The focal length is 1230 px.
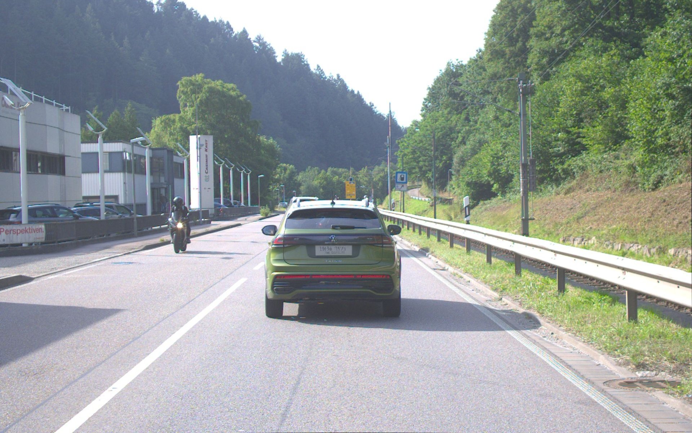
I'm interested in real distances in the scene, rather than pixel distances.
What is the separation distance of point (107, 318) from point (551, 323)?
567 cm

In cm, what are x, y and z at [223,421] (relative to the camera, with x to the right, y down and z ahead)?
(-84, 145, 862)

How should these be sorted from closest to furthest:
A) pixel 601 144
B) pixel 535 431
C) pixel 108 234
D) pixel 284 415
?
pixel 535 431 → pixel 284 415 → pixel 108 234 → pixel 601 144

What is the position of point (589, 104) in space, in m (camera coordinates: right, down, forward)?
(13.66, -5.94, 68.61)

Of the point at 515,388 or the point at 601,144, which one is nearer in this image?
the point at 515,388

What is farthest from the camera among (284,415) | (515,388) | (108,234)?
(108,234)

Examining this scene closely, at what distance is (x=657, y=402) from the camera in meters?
9.39

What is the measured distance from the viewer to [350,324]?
14.9 meters

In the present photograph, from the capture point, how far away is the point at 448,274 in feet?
82.6

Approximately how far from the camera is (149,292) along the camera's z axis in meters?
20.3

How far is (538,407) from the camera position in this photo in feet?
29.8

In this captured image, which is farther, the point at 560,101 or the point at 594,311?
the point at 560,101

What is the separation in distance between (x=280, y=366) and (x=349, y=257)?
10.9 ft

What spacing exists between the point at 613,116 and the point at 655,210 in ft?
86.8

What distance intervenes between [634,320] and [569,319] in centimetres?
135

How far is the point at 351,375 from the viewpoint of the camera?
10.7 metres

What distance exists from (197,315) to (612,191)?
2022 inches

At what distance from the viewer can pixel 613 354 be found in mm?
11554

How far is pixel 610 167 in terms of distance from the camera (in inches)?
2483

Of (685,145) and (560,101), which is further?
(560,101)

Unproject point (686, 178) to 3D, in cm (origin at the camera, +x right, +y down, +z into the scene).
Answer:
(1433, -139, 5170)

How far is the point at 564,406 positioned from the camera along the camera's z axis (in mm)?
9236

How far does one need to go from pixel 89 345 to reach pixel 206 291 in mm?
7357
